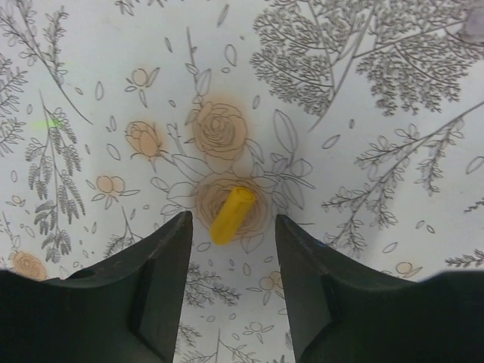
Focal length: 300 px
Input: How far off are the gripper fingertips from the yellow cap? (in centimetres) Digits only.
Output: 1.2
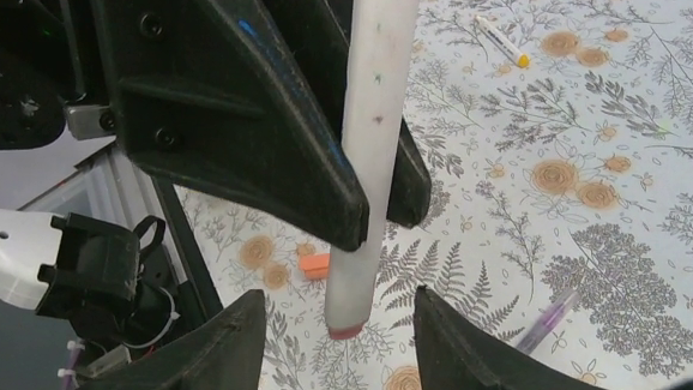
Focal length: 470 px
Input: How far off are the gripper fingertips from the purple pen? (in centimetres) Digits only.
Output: 28.4
